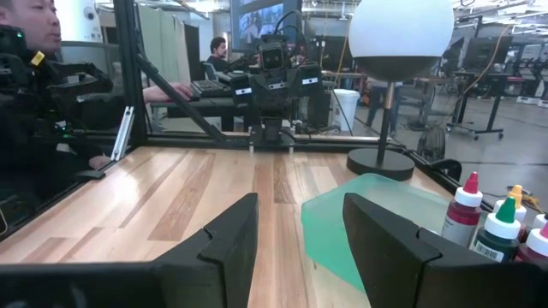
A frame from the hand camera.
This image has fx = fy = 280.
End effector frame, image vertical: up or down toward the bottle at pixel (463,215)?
down

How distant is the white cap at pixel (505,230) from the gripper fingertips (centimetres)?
roughly 28.0cm

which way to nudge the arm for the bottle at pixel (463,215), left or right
right

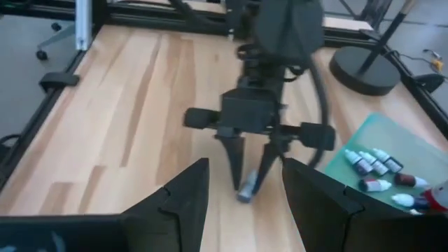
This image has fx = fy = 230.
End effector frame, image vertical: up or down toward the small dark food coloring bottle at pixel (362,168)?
down

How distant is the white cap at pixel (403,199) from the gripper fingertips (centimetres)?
roughly 34.3cm

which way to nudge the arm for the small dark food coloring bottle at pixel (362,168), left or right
right

